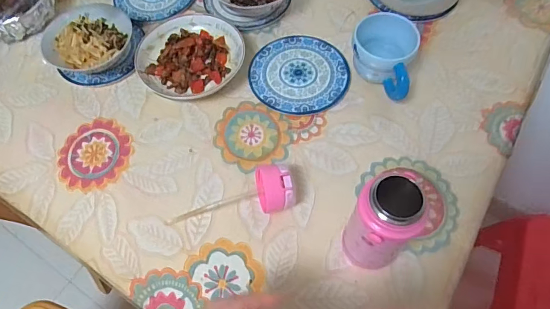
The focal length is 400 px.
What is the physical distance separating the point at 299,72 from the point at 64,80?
1.364 feet

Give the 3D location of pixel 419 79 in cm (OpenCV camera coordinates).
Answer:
(23.8, -12.5, 67.0)

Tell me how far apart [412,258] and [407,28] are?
1.130 ft

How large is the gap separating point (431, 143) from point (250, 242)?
0.309 m

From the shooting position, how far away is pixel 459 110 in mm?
642

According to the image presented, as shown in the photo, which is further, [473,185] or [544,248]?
[544,248]

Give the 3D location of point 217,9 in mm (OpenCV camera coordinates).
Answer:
(-111, -276, 741)

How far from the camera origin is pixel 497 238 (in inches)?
38.11

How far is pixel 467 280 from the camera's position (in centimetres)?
99.7

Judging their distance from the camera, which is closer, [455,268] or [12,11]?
[455,268]

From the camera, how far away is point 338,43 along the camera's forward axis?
70.2 cm

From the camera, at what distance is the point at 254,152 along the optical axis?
0.605 m

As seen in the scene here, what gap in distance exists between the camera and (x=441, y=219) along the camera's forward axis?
559 millimetres

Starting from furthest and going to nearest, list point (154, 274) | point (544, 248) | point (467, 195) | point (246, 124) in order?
point (544, 248) → point (246, 124) → point (467, 195) → point (154, 274)

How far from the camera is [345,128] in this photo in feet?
2.059

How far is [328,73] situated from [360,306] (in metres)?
0.363

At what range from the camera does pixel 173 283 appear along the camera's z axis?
1.682 ft

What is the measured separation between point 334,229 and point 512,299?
0.538 metres

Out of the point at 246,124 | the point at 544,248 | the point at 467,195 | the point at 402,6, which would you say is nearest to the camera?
the point at 467,195

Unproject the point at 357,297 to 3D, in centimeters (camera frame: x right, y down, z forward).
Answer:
(10.1, 17.7, 50.5)

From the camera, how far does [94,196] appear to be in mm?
573

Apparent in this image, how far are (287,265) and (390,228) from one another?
0.175 m
